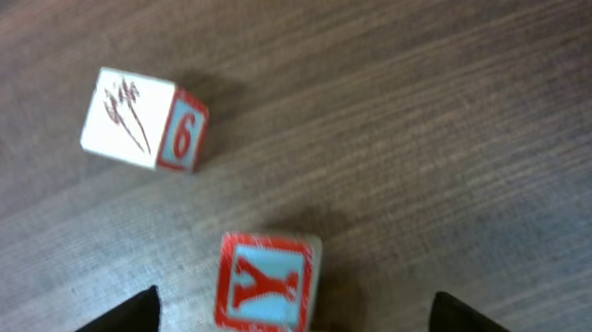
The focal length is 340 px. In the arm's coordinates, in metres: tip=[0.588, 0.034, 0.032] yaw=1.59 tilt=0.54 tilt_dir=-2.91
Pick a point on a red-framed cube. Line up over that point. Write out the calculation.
Red-framed cube: at (269, 262)
Going straight down, the gripper lands at: (300, 296)
Error right in the picture ≈ -0.011 m
Error up in the picture ≈ 0.010 m
Picture right, in the arm's axes = (cos(yaw), sin(yaw)) = (cos(1.59), sin(1.59)) = (-0.019, 1.000)
Picture up, in the arm's axes = (-sin(yaw), cos(yaw)) = (-1.000, -0.019)
Move = error right * picture right + error up * picture up = -0.011 * (-0.019, 1.000) + 0.010 * (-1.000, -0.019) = (-0.010, -0.011) m
New position = tip + move = (0.588, 0.034) + (-0.010, -0.011) = (0.578, 0.023) m
Distance to move = sqrt((-0.010)^2 + (-0.011)^2) = 0.015 m
Lined up before moving (within 0.02 m)? 0.015 < 0.02, so yes
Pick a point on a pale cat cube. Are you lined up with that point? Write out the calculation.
Pale cat cube: at (148, 119)
Going straight down, the gripper lands at: (300, 296)
Error right in the picture ≈ -0.053 m
Error up in the picture ≈ 0.059 m
Picture right, in the arm's axes = (cos(yaw), sin(yaw)) = (cos(1.59), sin(1.59)) = (-0.019, 1.000)
Picture up, in the arm's axes = (-sin(yaw), cos(yaw)) = (-1.000, -0.019)
Move = error right * picture right + error up * picture up = -0.053 * (-0.019, 1.000) + 0.059 * (-1.000, -0.019) = (-0.058, -0.054) m
New position = tip + move = (0.588, 0.034) + (-0.058, -0.054) = (0.530, -0.020) m
Distance to move = sqrt((-0.058)^2 + (-0.054)^2) = 0.079 m
Lined up (within 0.02 m)? 0.079 >= 0.02, so no
